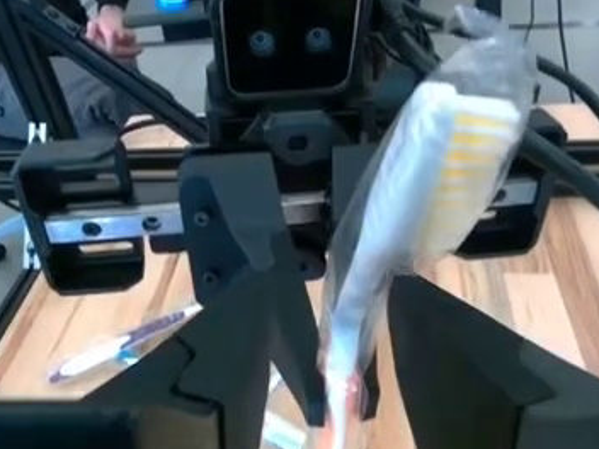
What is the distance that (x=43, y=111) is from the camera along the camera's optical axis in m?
0.553

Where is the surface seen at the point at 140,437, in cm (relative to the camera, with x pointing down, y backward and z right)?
(1.4, -3.6, -1.0)

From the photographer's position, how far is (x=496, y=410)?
65 millimetres

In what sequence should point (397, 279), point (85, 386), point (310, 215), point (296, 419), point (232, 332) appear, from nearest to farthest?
point (232, 332)
point (397, 279)
point (310, 215)
point (296, 419)
point (85, 386)

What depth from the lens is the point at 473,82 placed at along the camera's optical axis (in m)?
0.095

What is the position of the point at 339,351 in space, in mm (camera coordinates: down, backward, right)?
(28, -126, 9)

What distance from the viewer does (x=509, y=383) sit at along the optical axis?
64 mm

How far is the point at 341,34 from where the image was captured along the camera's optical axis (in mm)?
177

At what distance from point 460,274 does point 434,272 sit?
23mm

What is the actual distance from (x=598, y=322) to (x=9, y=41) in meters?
0.578

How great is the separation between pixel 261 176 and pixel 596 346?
0.390 metres

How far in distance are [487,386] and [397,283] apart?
36 mm

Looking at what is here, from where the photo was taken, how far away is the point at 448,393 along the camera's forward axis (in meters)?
0.078

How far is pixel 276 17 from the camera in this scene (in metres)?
0.169

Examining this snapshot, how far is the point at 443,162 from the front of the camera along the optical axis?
9.7cm

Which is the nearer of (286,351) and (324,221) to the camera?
(286,351)

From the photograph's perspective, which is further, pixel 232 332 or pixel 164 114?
pixel 164 114
